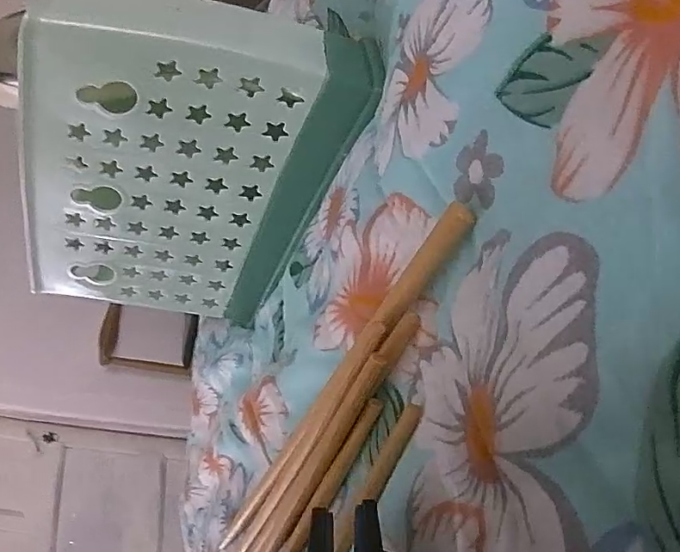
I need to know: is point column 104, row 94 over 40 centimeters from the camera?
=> No
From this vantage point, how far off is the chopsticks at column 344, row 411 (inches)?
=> 5.8 inches
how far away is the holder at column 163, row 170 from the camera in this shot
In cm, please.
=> 22.7 centimeters
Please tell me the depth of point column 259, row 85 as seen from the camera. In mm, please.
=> 199 millimeters
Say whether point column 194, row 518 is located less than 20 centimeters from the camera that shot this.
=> No
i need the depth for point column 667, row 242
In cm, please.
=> 6.6 centimeters
